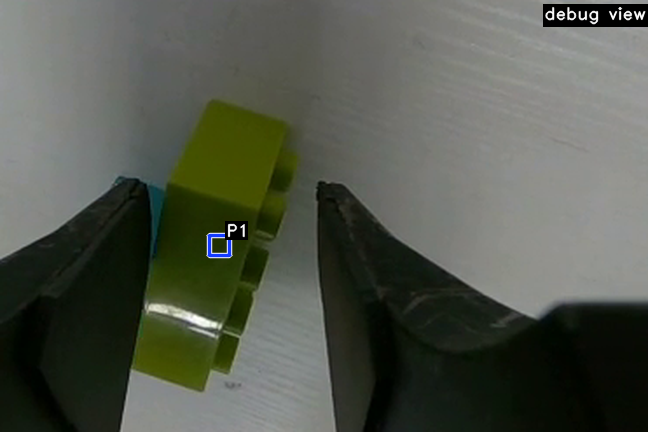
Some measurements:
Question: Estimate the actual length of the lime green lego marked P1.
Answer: 6.5 cm

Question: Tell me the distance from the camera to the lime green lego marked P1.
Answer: 14.0 cm

